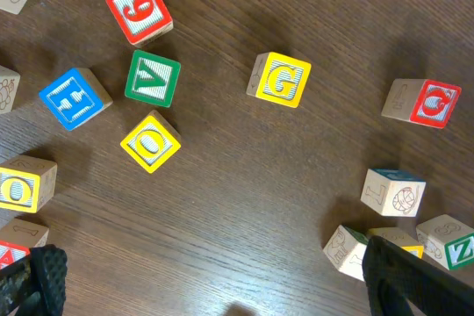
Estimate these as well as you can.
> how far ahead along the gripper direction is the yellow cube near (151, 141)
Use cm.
10.8 cm.
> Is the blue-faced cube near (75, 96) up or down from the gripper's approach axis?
Up.
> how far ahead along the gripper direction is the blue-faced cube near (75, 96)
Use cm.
10.8 cm.
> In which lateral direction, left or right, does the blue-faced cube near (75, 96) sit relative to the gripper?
Left.
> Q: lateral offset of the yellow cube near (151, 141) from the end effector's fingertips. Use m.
0.036 m left.
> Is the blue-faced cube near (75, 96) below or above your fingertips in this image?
Above.
